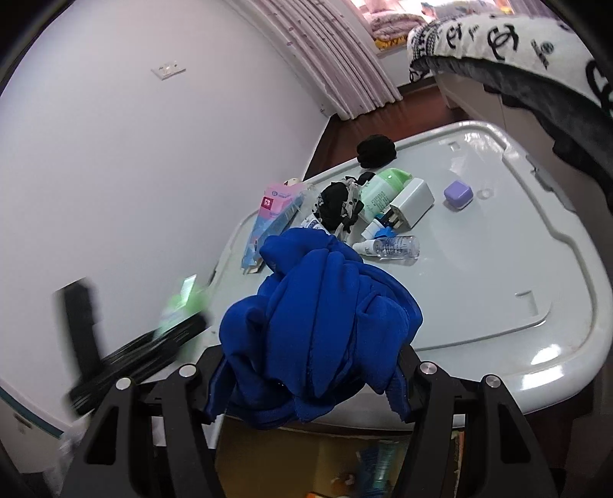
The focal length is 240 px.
Q1. Between the surface at 410,97 and the bunched blue cloth @ 318,326, which is nearer the lens?
A1. the bunched blue cloth @ 318,326

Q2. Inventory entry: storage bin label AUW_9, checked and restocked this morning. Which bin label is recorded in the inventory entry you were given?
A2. The recorded bin label is AUW_9.

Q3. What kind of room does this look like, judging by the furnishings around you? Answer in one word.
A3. Bedroom

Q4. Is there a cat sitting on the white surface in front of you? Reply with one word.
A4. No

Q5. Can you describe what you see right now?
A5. My gripper is at a bunched blue cloth in front of a glossy white surface with small items such as bottles, a white box and a purple block on it, beside a plain wall and some patterned fabric.

